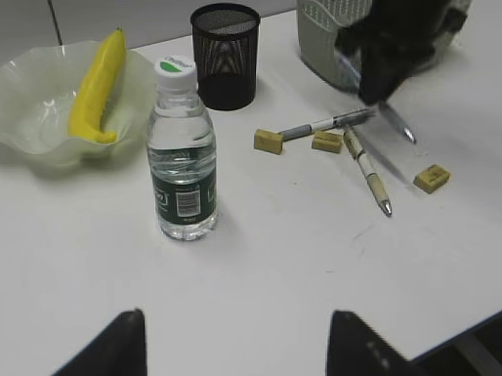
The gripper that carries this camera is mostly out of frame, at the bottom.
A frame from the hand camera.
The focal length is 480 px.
Is the fingertip distance to the tan rectangular eraser @ (269, 141) shorter than 10 in? (Y/N)
N
What lateral offset do the fingertips have to make up to be aligned with the bottle @ (182, 140) in inches?
left: 1.5 in
am i left of the dark green label @ (184, 204)
(Y/N)
N
